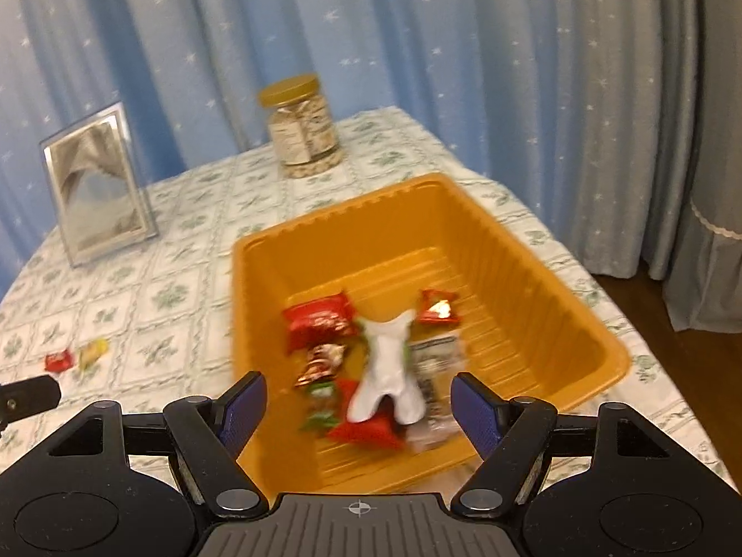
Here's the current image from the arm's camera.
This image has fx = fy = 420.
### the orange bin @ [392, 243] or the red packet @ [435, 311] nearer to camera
The red packet.

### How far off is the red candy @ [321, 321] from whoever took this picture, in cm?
Approximately 32.0 cm.

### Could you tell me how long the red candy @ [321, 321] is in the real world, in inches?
Roughly 2.1 in.

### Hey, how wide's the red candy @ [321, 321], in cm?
About 3.5 cm across.

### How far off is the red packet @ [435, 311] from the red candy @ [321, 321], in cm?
roughly 8.8 cm

